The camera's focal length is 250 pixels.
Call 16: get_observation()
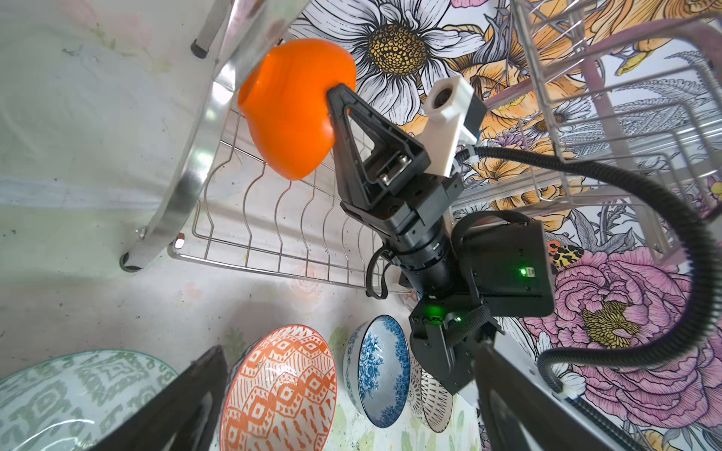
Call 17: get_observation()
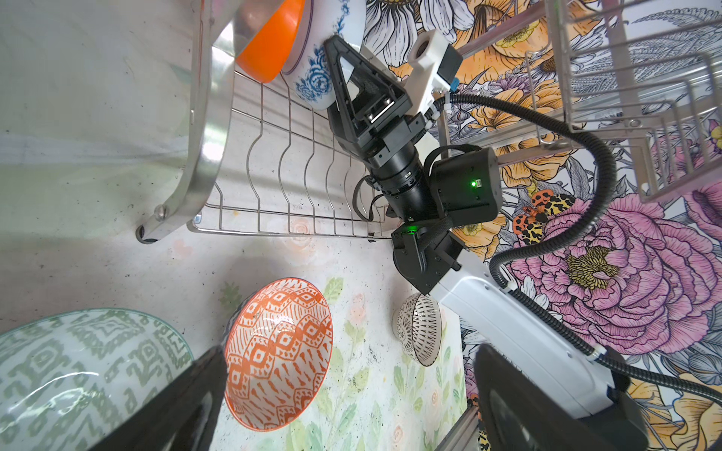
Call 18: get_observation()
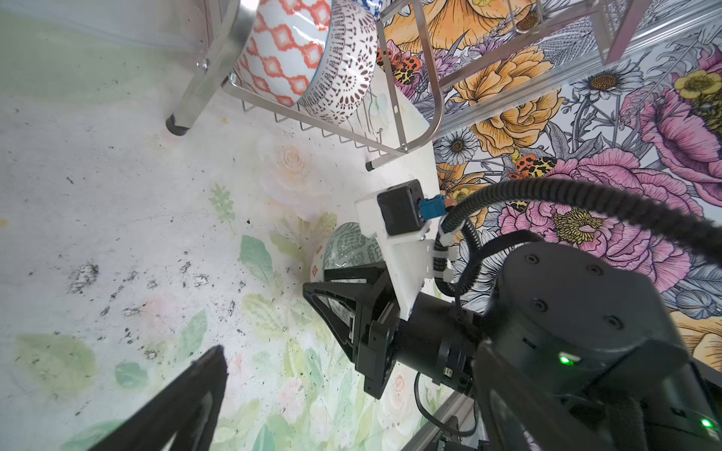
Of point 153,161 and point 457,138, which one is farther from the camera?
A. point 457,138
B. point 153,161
A
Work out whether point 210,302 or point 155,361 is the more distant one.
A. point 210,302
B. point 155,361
A
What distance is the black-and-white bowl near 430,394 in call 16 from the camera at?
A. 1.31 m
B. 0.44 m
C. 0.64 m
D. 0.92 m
B
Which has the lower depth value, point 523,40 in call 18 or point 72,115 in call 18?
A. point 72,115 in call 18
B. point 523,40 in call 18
A
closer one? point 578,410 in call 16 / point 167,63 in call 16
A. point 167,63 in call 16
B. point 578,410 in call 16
B
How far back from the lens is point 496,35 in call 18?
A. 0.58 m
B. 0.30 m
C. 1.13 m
A
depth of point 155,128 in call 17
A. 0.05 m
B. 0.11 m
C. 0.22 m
C
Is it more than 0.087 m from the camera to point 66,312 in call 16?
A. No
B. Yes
B
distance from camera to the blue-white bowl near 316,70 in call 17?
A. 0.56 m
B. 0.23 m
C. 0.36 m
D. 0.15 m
B
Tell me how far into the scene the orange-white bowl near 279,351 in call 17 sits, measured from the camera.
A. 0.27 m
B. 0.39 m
A
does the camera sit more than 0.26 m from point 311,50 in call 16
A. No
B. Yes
A
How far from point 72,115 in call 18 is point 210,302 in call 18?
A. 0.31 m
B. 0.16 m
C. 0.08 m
B
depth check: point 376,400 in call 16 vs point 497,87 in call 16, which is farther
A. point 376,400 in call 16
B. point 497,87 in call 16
B
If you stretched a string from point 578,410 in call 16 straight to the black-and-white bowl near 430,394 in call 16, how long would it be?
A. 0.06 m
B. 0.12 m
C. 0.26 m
C
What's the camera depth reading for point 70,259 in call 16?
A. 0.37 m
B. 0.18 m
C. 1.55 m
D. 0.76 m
B
